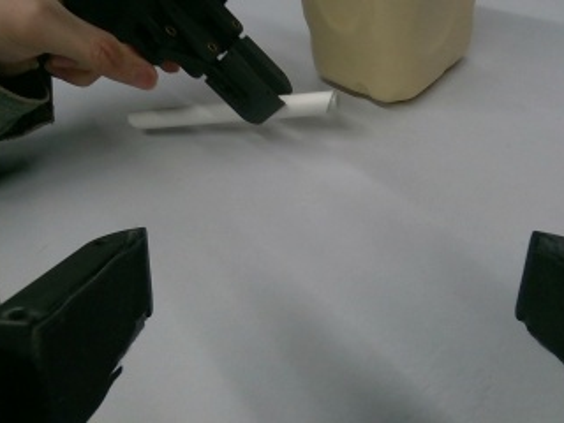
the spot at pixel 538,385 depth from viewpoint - 12.7 centimetres
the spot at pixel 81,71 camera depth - 22.9 centimetres
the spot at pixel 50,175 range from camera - 27.8 centimetres
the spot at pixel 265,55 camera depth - 21.6 centimetres
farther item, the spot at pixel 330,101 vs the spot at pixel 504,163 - The spot at pixel 330,101
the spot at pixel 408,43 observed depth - 19.6 centimetres
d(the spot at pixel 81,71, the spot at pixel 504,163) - 24.1 centimetres
